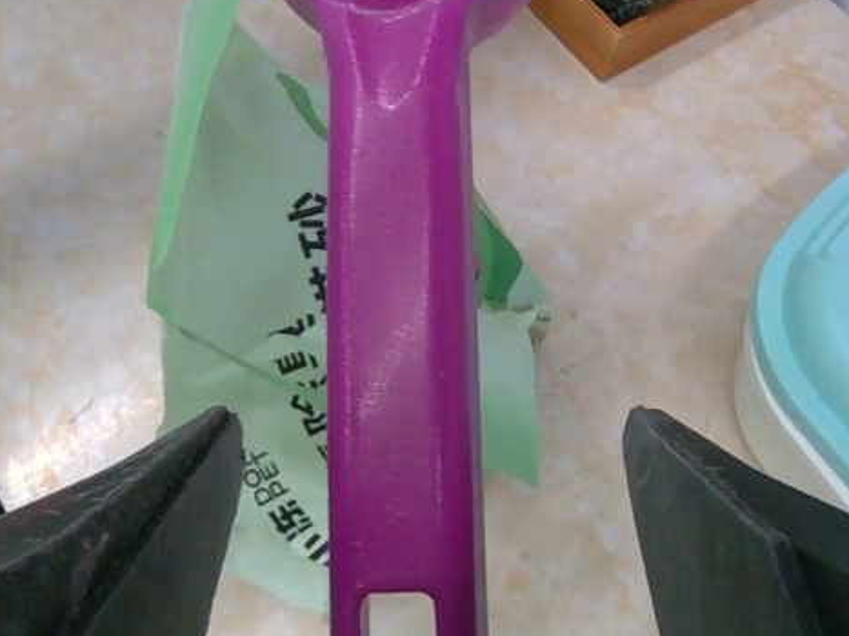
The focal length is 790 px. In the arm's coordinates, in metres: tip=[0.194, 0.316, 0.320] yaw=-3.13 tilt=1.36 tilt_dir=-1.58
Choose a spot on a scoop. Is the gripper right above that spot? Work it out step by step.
Scoop: pixel (399, 329)
Going straight down, the gripper lands at: (437, 422)
Offset right in the picture ~ -0.009 m
Offset up in the picture ~ -0.001 m
Picture right, in the arm's axes = (cos(yaw), sin(yaw)) = (cos(-3.13), sin(-3.13)) = (-1.000, -0.012)
Picture up, in the arm's axes = (-sin(yaw), cos(yaw)) = (0.012, -1.000)
Move = offset right * picture right + offset up * picture up = -0.009 * (-1.000, -0.012) + (-0.001) * (0.012, -1.000) = (0.009, 0.001) m
Target = tip + move = (0.194, 0.316) + (0.009, 0.001) = (0.203, 0.317) m
Distance to move = sqrt(0.009**2 + 0.001**2) = 0.009 m
Lined up (within 0.02 m)? 0.009 < 0.02, so yes
